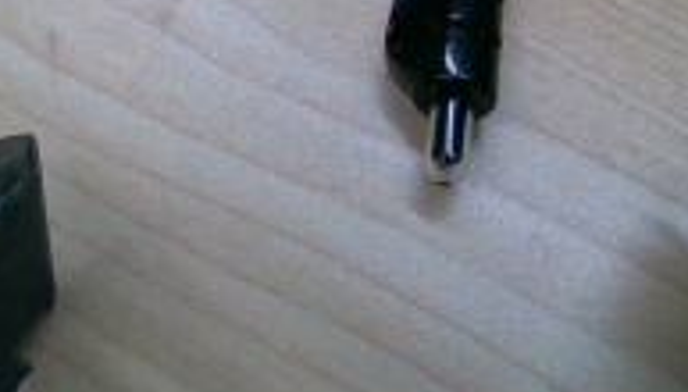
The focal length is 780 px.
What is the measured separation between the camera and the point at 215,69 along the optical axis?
11.3cm

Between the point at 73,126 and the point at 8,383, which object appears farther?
the point at 73,126

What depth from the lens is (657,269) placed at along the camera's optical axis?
105mm

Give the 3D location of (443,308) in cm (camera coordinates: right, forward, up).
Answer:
(1.3, 10.1, -1.4)

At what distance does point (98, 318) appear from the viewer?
0.326 ft

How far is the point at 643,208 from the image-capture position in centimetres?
10.8

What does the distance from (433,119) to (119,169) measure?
0.04 metres

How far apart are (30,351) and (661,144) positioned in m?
0.09

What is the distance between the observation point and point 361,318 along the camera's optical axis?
101 millimetres

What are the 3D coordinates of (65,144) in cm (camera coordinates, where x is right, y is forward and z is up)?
(-3.9, 10.8, 0.7)

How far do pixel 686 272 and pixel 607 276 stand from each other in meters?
0.01

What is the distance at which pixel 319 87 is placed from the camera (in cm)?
11.3

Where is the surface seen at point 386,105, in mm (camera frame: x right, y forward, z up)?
(6, 112, 13)

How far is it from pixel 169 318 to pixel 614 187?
62 mm

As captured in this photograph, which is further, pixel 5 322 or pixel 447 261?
pixel 447 261

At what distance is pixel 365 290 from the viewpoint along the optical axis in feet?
0.34

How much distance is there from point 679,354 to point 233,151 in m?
0.06

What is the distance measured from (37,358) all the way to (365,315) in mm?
41

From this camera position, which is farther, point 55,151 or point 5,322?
point 55,151

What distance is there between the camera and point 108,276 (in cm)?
10.1

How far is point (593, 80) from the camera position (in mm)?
115
